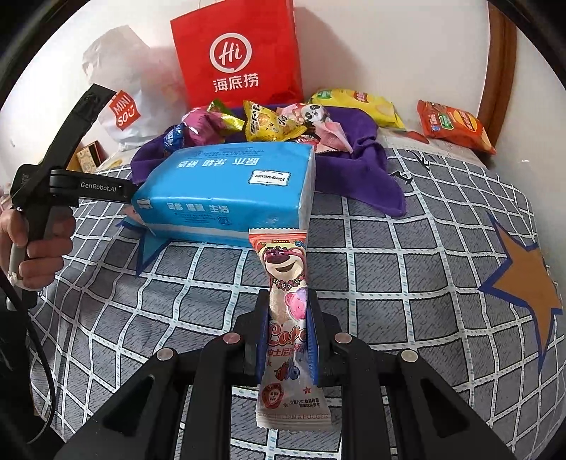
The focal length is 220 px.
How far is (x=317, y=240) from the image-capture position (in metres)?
0.18

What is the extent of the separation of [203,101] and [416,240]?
1.469 feet

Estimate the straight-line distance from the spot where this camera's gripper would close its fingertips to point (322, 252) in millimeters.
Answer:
56

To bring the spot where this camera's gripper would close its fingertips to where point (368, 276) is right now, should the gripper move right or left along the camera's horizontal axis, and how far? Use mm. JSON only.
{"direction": "right", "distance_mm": 60}

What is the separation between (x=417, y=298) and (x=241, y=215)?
0.468ft

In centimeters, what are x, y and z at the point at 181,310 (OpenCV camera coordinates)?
(-8.1, 5.3, 14.6)

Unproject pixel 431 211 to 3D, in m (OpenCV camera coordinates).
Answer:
(0.148, -0.030, 0.188)

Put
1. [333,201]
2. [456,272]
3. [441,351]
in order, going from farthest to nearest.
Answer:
[333,201], [456,272], [441,351]

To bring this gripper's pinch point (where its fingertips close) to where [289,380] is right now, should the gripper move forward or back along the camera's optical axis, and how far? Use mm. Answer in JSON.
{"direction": "back", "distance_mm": 49}

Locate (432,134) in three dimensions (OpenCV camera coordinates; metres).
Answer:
(0.283, -0.207, 0.321)

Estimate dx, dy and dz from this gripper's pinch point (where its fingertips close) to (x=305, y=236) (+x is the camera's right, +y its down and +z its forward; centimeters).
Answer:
(1.0, -3.9, 0.8)

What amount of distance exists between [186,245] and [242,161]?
0.305ft

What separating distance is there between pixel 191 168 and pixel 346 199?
0.483ft

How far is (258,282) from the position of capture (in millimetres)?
160

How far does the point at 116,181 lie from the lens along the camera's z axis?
135 millimetres

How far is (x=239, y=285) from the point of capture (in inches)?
6.28

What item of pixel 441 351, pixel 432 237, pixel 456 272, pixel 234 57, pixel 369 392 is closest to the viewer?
pixel 369 392

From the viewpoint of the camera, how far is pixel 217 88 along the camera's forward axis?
33.5 centimetres

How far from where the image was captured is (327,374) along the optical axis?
6.4cm

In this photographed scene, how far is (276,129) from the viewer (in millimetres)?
238

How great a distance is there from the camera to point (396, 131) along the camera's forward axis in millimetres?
336

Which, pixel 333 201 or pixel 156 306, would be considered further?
pixel 333 201

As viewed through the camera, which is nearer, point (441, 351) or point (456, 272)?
point (441, 351)

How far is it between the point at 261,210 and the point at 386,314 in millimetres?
111

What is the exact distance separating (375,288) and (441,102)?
0.51 metres

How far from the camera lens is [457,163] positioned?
0.801 ft
